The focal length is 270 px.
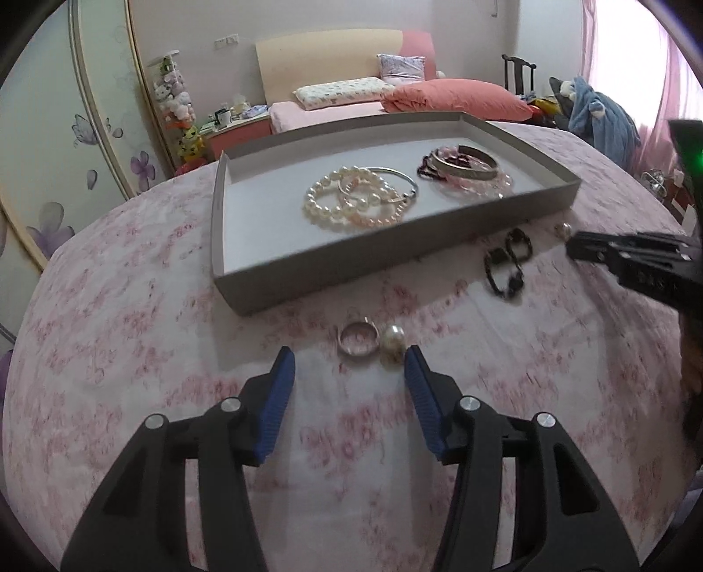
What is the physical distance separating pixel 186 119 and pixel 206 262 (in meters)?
1.97

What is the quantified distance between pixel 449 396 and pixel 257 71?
2.25 metres

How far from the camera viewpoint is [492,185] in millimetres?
205

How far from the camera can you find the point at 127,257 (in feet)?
0.67

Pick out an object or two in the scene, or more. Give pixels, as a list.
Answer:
- pearl ring (374, 341)

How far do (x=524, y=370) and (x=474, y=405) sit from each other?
2.64 inches

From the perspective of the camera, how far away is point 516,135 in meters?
0.34

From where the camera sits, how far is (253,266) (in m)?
0.13

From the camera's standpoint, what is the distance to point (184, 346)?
0.453ft

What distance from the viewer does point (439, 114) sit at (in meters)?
0.30

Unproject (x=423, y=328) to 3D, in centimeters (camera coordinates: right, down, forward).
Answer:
(3.8, 2.1, 13.8)

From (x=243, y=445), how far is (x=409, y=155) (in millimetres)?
294

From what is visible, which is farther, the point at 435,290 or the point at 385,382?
the point at 435,290

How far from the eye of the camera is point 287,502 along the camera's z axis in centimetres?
8.6

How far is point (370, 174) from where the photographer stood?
216 millimetres

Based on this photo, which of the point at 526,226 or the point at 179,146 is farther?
the point at 179,146

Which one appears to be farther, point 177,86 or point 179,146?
point 179,146

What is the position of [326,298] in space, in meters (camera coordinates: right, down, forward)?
(-0.014, 0.006, 0.155)
